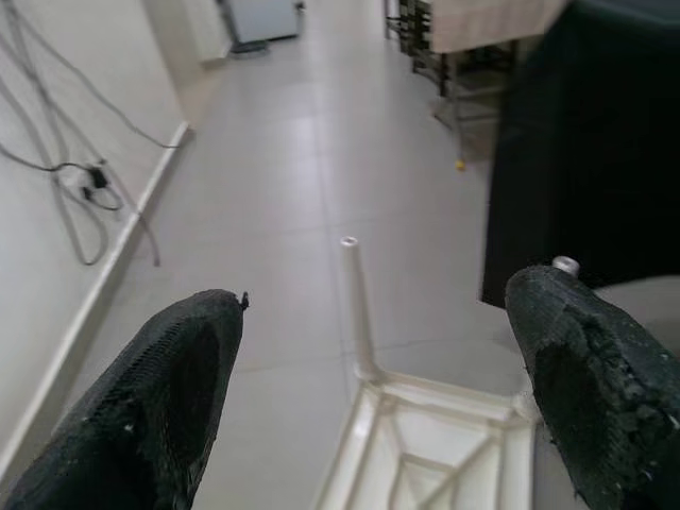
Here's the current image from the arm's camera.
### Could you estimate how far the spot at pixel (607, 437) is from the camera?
Roughly 6.6 cm from the viewpoint.

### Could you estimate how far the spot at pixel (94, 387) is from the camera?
Roughly 6.3 cm from the viewpoint.

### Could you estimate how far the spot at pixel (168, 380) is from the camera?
Roughly 6.8 cm from the viewpoint.

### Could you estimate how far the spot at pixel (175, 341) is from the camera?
Roughly 7.2 cm from the viewpoint.

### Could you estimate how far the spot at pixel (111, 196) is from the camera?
Roughly 136.1 cm from the viewpoint.

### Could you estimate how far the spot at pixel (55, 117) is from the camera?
Roughly 113.7 cm from the viewpoint.

